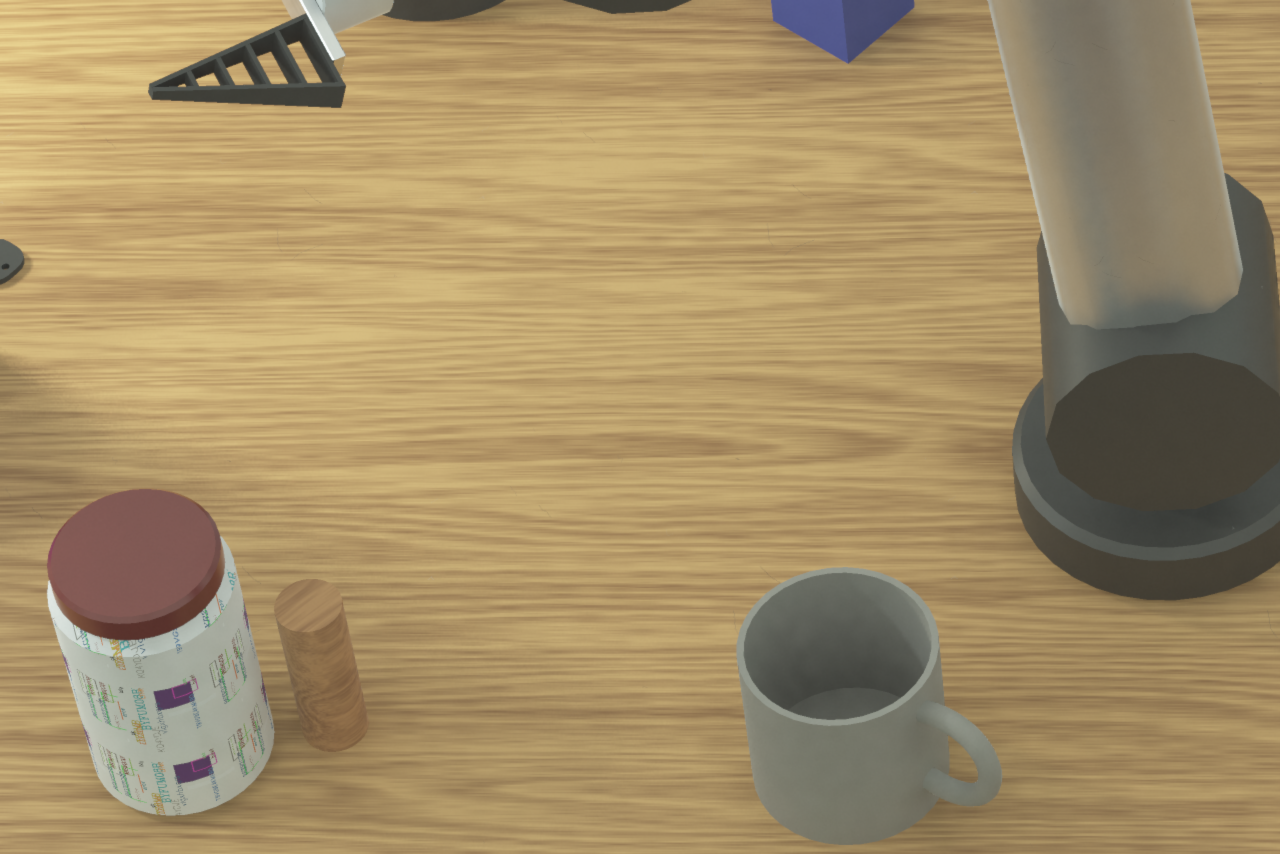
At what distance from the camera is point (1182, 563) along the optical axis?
2303 millimetres

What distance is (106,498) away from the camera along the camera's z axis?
2.246 metres

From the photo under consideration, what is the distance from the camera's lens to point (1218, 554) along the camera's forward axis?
2303mm

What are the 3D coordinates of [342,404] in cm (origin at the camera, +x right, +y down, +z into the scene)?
(-13.6, -1.0, 245.0)

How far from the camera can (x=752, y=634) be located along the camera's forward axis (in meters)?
2.243

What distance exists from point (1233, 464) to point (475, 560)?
34.5 cm

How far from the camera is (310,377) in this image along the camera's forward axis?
8.081ft

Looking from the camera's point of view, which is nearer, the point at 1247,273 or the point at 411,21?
the point at 1247,273

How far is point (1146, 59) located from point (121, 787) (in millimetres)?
544

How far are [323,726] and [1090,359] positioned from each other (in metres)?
0.366

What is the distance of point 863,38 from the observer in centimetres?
256.1

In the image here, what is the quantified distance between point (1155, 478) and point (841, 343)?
217 millimetres

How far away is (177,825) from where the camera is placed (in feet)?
7.544

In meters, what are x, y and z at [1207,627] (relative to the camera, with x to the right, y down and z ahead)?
(0.245, 0.086, 2.315)

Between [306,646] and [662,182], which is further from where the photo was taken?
[662,182]

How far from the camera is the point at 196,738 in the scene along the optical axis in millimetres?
2260
